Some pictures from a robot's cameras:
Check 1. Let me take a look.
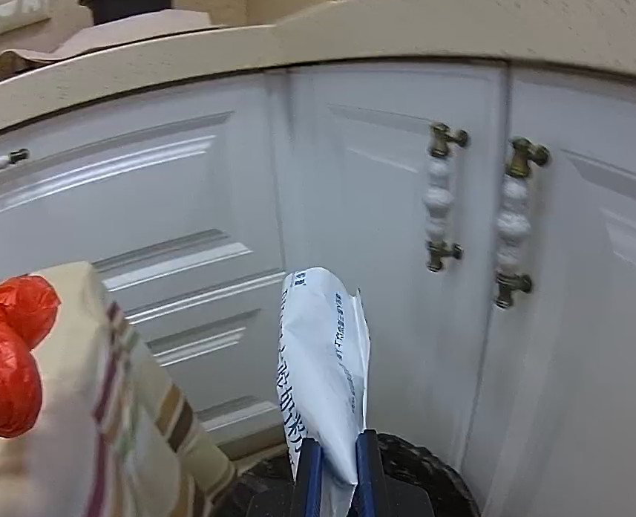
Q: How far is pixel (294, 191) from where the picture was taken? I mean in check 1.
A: 68.2 cm.
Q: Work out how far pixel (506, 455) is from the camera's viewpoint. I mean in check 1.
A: 35.6 cm.
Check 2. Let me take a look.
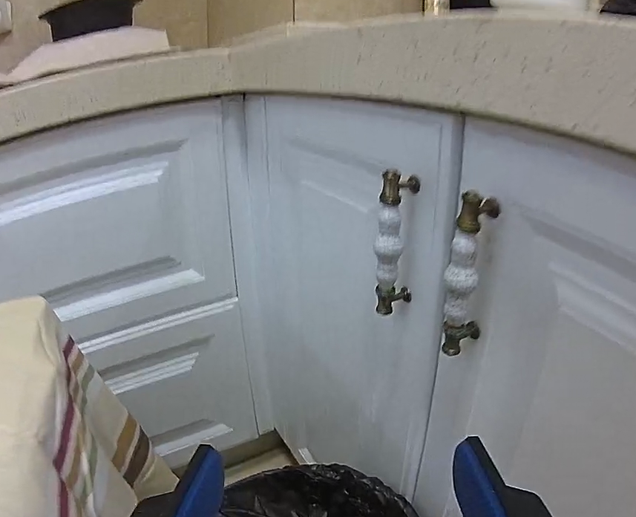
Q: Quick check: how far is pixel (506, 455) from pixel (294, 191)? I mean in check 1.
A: 47.3 cm.
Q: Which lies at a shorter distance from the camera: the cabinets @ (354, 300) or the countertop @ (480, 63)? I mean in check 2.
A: The countertop.
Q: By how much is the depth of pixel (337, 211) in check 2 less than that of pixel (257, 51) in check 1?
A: 10.8 cm.
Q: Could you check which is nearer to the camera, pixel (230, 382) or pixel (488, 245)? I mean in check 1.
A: Pixel (488, 245).
